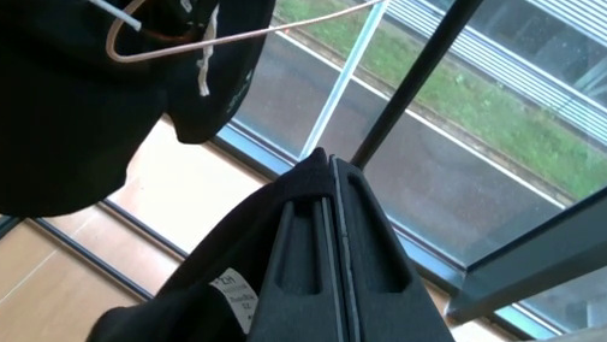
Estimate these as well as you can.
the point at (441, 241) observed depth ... 1.398 meters
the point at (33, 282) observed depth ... 0.977 meters
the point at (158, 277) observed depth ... 1.076 meters
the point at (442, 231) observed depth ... 1.369 meters
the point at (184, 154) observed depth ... 1.328 meters
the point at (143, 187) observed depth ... 1.209 meters
